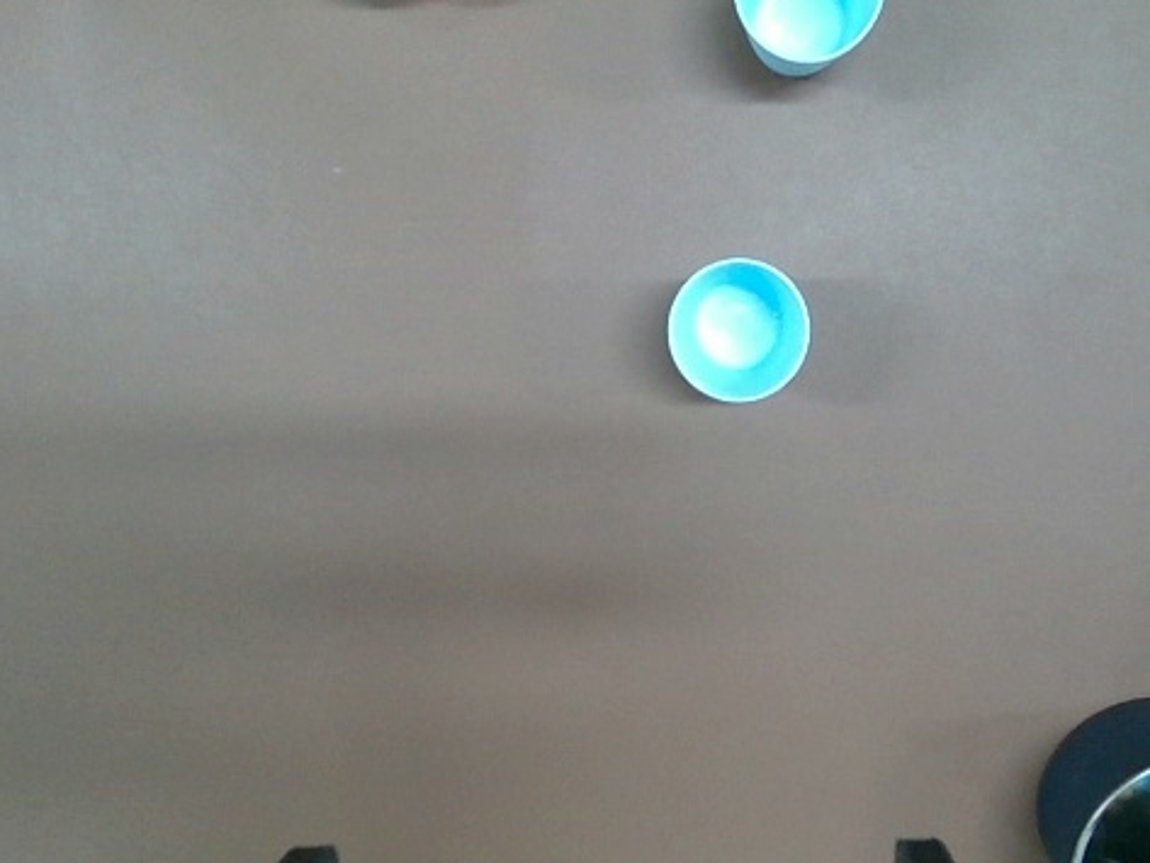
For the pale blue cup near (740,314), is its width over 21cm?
no

